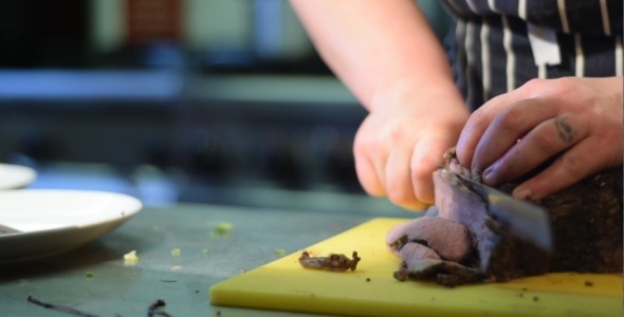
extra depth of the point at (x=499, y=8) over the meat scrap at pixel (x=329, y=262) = 0.33 m
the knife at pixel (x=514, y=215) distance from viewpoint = 1.53 m
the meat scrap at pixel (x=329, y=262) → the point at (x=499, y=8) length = 0.51 m
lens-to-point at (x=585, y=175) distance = 1.68 m
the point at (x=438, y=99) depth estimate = 2.06 m
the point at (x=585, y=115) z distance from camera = 1.61 m
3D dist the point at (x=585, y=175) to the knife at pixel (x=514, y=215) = 0.18 m
